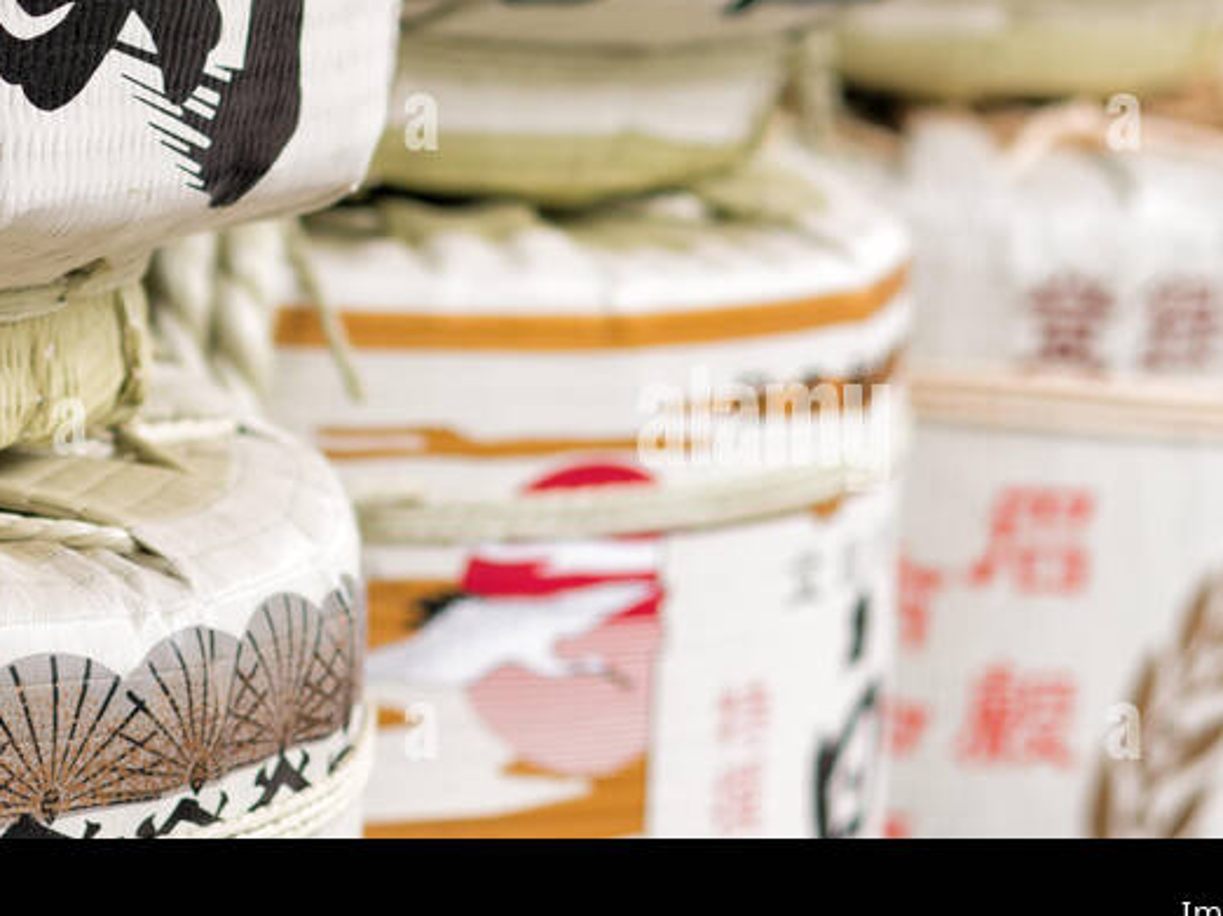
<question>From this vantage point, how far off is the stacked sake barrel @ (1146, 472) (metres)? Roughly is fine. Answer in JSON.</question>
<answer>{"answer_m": 3.3}</answer>
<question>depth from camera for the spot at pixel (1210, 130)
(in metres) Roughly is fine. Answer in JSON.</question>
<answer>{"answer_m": 3.4}</answer>
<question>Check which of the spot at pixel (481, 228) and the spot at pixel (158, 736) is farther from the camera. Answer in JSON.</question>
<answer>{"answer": "spot at pixel (481, 228)"}</answer>
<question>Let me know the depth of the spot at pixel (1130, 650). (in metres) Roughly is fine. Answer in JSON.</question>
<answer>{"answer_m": 3.3}</answer>
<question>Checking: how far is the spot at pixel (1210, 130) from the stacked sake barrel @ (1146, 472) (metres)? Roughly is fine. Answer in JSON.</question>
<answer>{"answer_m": 0.3}</answer>
